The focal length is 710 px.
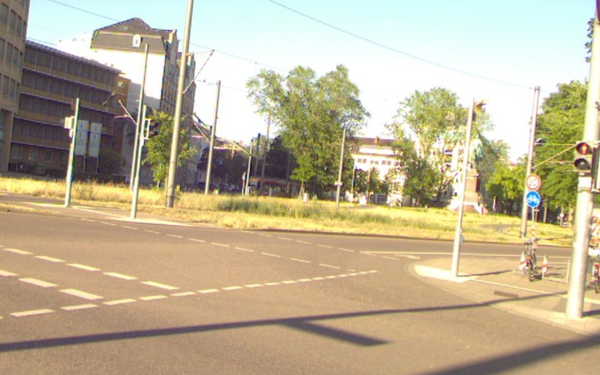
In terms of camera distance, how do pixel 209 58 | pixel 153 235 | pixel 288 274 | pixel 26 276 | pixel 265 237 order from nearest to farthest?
pixel 26 276 → pixel 288 274 → pixel 153 235 → pixel 265 237 → pixel 209 58

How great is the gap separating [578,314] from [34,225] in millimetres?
11458

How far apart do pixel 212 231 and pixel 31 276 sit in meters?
13.3

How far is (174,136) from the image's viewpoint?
3256 centimetres

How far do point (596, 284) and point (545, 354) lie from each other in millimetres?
12352

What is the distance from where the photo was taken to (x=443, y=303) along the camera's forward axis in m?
13.5

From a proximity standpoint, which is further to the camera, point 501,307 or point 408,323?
point 501,307

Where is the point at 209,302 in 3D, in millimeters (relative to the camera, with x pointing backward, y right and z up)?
(-9103, -1189, -1419)

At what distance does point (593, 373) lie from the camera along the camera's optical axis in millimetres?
8533

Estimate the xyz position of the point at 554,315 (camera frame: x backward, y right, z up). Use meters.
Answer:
(-13.93, 4.58, -2.25)

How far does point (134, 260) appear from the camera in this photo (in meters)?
12.2

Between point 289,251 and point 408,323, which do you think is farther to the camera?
point 289,251

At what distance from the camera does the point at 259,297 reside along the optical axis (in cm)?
1019

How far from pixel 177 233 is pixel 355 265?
5.09 metres

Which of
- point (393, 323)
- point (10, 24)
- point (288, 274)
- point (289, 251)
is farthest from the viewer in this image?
point (10, 24)

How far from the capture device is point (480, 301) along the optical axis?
14630 mm

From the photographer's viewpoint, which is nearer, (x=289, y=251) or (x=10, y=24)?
(x=289, y=251)

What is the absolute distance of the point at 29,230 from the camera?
14598 mm

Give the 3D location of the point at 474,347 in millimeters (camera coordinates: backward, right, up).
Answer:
(-9041, 2065, -1860)

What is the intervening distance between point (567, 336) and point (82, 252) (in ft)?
26.5

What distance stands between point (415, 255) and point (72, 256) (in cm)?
1551

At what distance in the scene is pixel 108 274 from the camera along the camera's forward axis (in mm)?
10067

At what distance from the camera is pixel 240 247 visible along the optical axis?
59.6ft
